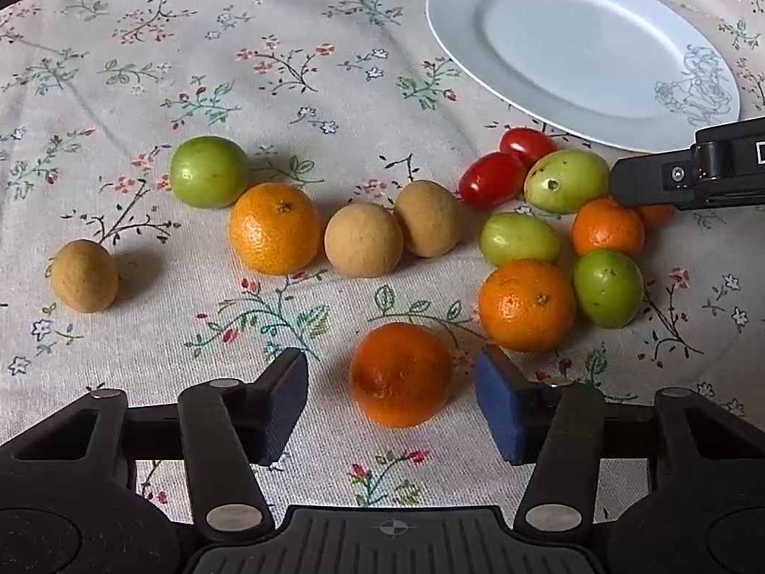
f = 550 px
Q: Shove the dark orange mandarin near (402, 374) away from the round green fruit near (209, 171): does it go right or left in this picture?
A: Right
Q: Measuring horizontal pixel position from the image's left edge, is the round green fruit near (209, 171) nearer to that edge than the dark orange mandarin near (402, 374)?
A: Yes
